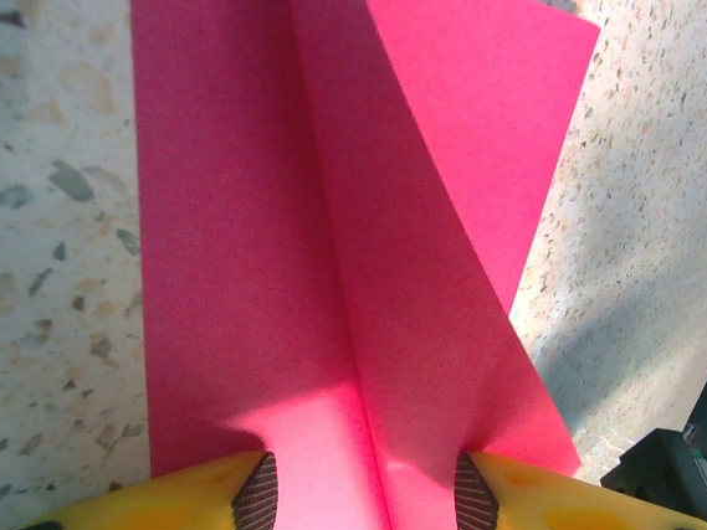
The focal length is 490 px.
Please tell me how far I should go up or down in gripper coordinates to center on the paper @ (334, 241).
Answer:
Move 4.4 centimeters up.
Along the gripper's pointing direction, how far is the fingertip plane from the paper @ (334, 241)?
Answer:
0.9 centimeters in the pointing direction.
